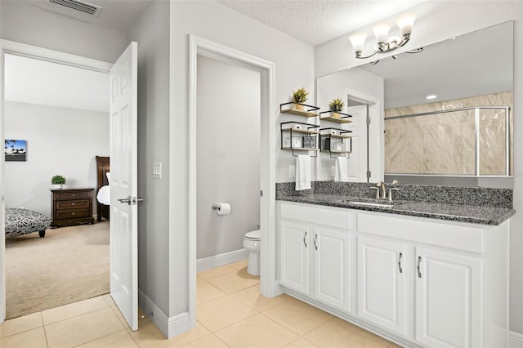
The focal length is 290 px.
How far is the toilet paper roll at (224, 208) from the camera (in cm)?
350.2
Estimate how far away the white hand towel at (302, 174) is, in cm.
281.4
